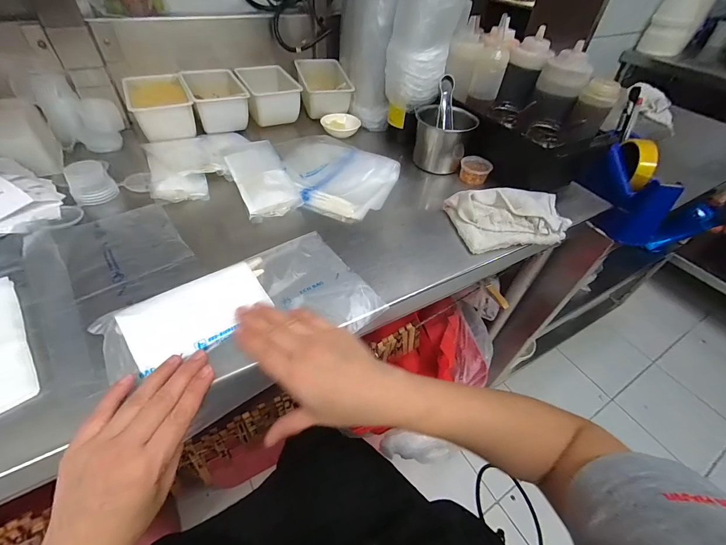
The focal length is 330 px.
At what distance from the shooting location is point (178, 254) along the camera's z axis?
38.9cm

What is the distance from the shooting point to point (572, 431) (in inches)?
12.54

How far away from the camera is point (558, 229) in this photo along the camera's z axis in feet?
1.452

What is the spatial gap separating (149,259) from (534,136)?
54.7 centimetres

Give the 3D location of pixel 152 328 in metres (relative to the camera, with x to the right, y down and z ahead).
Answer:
(-0.197, 0.053, 0.306)

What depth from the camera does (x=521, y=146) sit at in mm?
501

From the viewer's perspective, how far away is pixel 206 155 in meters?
0.509

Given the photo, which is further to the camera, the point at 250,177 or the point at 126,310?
the point at 250,177

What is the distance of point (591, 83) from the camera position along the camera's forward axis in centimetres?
46.7

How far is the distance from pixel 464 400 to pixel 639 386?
1.309 meters

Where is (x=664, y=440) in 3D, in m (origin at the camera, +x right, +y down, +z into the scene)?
(1.021, 0.567, 1.107)

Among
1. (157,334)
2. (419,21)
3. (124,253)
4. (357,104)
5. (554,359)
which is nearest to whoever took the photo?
(157,334)

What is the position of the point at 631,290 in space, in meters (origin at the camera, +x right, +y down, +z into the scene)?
(1.009, 0.067, 1.230)

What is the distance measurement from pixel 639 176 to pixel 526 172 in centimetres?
17.9

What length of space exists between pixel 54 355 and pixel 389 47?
590mm

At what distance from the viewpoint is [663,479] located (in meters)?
0.236

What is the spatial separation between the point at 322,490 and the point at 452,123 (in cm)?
63.5

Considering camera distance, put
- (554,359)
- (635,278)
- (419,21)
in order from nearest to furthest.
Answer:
(419,21), (635,278), (554,359)

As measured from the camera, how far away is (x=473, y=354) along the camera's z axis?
646 millimetres

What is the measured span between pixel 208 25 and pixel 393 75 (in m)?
0.354

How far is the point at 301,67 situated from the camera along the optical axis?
26.38 inches

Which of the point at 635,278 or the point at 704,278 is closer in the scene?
the point at 635,278
